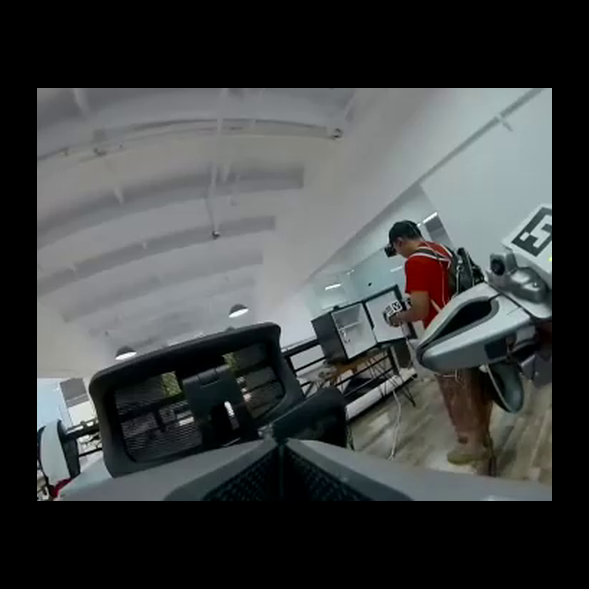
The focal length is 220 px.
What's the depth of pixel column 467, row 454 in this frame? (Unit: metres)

1.0 metres

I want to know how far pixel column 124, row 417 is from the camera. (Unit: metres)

0.2 metres

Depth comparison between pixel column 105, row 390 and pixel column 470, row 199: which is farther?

Pixel column 470, row 199

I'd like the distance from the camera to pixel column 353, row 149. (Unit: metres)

2.7 metres

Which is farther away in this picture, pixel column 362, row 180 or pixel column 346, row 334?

Pixel column 362, row 180

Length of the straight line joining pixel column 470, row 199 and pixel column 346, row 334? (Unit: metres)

1.7 metres

